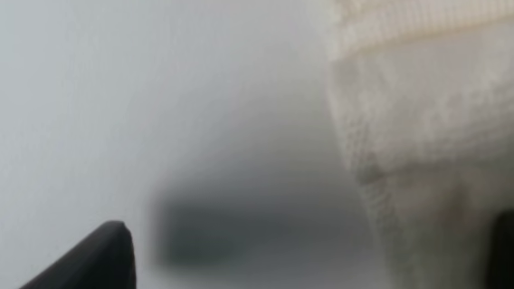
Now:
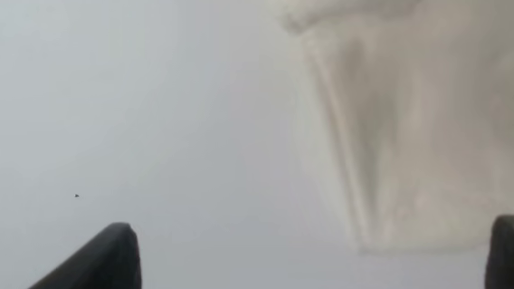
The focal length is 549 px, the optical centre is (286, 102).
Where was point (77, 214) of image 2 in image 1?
out of view
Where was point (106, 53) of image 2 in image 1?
out of view
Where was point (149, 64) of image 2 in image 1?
out of view
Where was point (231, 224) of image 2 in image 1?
out of view
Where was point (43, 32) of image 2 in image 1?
out of view
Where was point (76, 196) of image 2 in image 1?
out of view
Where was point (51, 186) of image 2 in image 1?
out of view
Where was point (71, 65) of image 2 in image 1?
out of view
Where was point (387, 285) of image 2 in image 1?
out of view
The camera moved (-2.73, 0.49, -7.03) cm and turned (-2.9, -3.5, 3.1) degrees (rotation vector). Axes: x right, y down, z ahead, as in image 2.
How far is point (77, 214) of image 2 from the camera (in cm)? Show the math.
Match in image 1: out of view, so can't triangulate
Depth by eye ≈ 21.3 cm
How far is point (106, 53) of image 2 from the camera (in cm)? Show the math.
Match in image 1: out of view, so can't triangulate
Depth by eye ≈ 19.0 cm
